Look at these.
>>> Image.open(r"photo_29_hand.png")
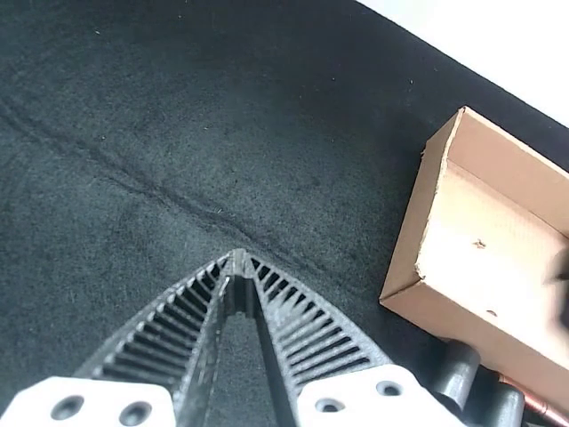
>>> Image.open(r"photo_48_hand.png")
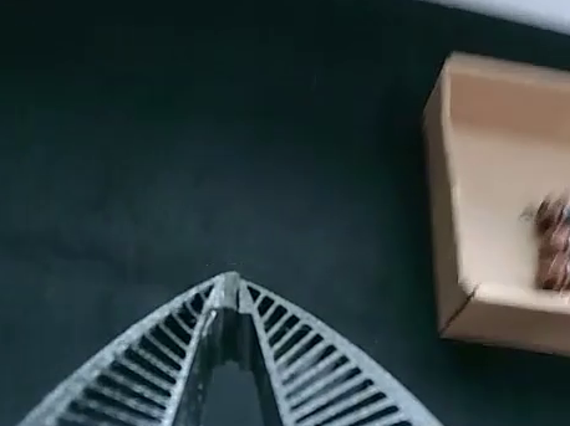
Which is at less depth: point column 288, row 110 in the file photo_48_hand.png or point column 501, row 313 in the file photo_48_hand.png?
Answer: Point column 501, row 313 in the file photo_48_hand.png
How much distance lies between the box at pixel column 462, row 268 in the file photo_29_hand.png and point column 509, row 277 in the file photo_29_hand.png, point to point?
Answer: 39 mm
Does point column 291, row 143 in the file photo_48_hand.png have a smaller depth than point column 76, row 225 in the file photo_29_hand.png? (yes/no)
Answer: No
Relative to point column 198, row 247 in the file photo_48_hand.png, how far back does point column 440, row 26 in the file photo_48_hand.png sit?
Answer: 144 mm
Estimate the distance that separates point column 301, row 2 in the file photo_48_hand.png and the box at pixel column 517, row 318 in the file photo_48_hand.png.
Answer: 266 mm
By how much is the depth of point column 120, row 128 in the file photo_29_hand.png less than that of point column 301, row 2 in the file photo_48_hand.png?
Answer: 178 mm
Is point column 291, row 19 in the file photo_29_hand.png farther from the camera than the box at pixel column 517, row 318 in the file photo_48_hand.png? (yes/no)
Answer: Yes
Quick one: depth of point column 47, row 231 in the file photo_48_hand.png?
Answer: 257 mm
